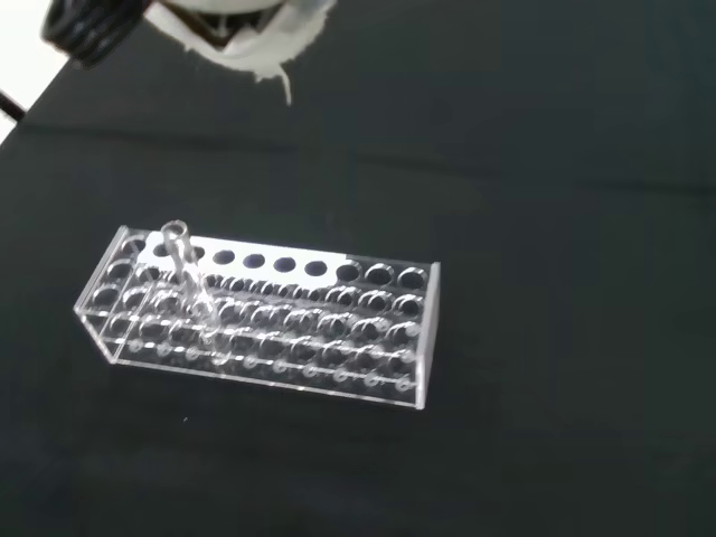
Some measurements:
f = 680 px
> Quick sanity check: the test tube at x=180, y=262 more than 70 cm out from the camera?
No.
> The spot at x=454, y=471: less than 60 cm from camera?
Yes.
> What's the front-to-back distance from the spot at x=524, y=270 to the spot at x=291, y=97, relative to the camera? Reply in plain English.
16.7 cm.
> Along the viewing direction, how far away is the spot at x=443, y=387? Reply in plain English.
It's roughly 51.5 cm from the lens.
